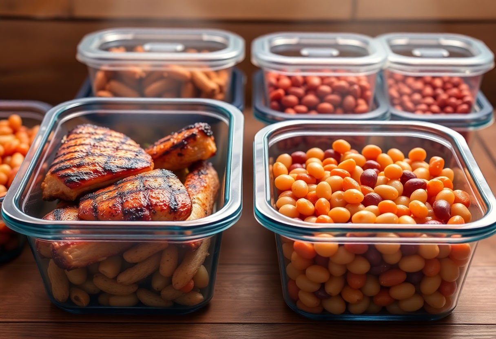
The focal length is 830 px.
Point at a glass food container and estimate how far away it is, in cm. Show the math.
Location: (233, 89)
Opposite edges: (77, 92), (244, 89)
Span in the image = √((244 − 77)² + (92 − 89)²) = 167 px
Physical span ≈ 16.3 cm
Distance from the camera = focal length × physical span ÷ span in the image = 830 × 16.3 ÷ 167 = 81.0 cm
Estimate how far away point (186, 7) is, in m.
0.886
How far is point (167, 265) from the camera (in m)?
0.609
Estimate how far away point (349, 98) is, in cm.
77.2
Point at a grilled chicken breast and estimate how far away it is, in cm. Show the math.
Location: (139, 199)
Opposite edges: (79, 205), (187, 194)
Span in the image = √((187 − 79)² + (205 − 194)²) = 109 px
Physical span ≈ 8.0 cm
Distance from the camera = focal length × physical span ÷ span in the image = 830 × 8.0 ÷ 109 = 60.9 cm
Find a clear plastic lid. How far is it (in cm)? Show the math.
Location: (162, 48)
Opposite edges: (78, 48), (243, 48)
Span in the image = 243 − 78 = 165 px
Physical span ≈ 16.4 cm
Distance from the camera = focal length × physical span ÷ span in the image = 830 × 16.4 ÷ 165 = 82.5 cm
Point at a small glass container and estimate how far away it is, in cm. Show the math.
Location: (162, 62)
Opposite edges: (77, 57), (239, 62)
Span in the image = √((239 − 77)² + (62 − 57)²) = 162 px
Physical span ≈ 15.4 cm
Distance from the camera = focal length × physical span ÷ span in the image = 830 × 15.4 ÷ 162 = 78.9 cm
